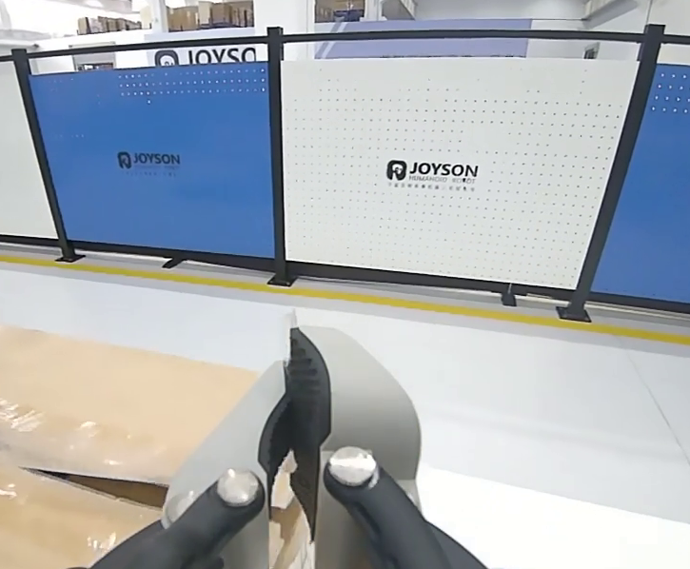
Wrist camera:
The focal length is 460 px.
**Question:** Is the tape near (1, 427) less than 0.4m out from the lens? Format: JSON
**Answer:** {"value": true}

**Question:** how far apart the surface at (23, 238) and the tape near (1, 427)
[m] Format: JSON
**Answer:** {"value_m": 3.00}

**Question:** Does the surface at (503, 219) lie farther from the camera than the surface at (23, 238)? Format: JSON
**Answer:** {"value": false}

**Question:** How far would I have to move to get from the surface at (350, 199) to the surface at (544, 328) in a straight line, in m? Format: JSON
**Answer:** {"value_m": 1.03}

